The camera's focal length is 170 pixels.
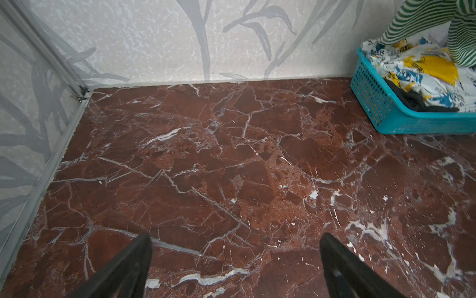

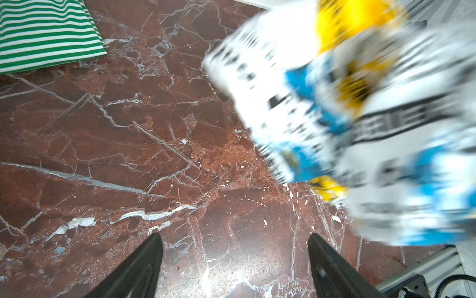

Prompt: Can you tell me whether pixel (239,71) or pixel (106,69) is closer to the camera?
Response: pixel (239,71)

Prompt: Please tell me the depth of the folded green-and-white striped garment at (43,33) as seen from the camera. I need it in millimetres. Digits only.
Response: 253

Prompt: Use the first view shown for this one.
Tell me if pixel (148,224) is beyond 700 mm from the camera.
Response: nope

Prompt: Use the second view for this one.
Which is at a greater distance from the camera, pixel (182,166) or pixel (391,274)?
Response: pixel (391,274)

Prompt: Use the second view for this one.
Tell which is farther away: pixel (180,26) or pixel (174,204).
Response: pixel (180,26)

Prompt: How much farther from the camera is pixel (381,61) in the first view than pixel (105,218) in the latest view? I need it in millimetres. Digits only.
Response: 200

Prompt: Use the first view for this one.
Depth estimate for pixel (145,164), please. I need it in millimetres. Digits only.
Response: 376

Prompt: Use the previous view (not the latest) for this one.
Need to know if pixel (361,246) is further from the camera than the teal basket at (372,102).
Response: nope

